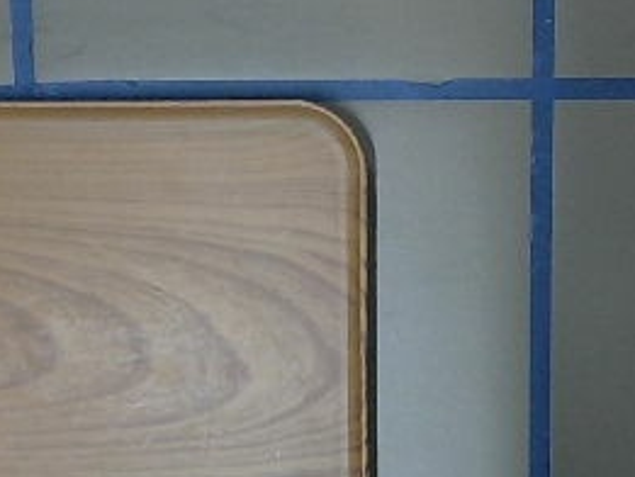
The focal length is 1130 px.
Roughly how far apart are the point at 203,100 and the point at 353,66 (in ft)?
0.237

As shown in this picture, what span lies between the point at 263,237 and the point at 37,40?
0.461ft

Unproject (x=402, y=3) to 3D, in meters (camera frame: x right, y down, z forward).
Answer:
(0.039, -0.108, 0.514)

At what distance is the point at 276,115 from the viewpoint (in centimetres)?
52.4

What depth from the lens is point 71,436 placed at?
55.0cm

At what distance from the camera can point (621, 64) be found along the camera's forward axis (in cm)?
50.6

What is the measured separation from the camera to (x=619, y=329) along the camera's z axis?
518 millimetres

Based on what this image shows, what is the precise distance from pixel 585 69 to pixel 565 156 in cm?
4.1

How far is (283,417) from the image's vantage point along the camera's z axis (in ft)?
1.764

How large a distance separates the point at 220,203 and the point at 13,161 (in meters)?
0.100

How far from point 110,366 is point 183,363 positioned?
35mm

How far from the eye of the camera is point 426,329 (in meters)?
0.528

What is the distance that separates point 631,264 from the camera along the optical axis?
514 millimetres

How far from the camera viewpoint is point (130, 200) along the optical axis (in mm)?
536

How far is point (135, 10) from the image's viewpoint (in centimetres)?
52.8

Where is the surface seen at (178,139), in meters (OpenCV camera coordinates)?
(-0.065, -0.046, 0.531)

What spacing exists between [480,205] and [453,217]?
0.014 meters

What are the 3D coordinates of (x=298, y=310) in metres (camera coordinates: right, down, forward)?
(-0.009, 0.034, 0.532)
